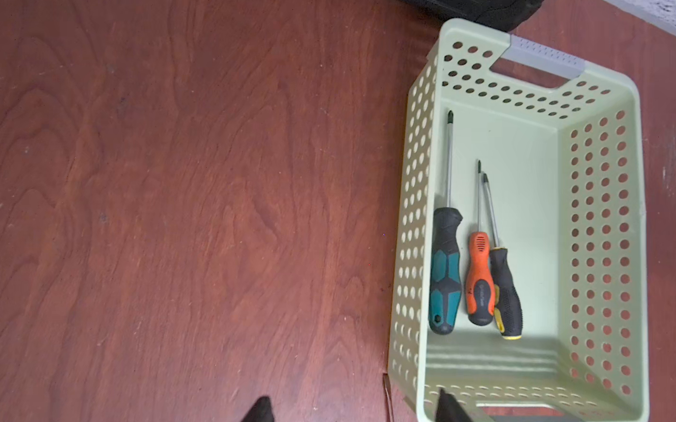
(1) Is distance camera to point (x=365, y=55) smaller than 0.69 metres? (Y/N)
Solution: Y
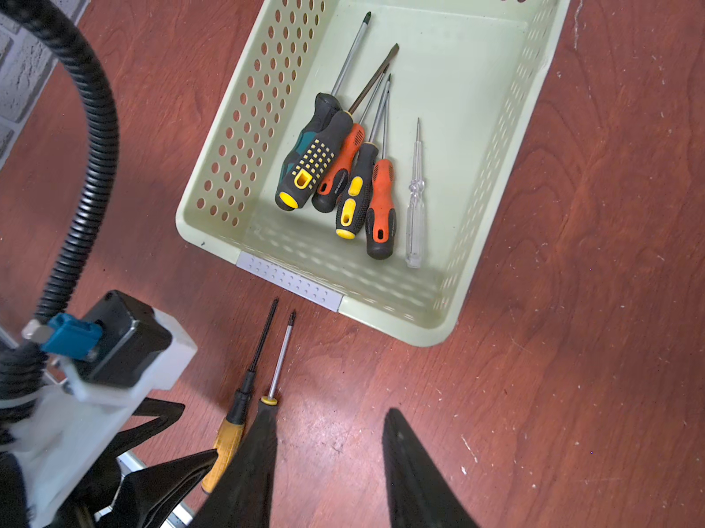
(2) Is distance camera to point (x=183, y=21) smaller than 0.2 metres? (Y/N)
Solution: N
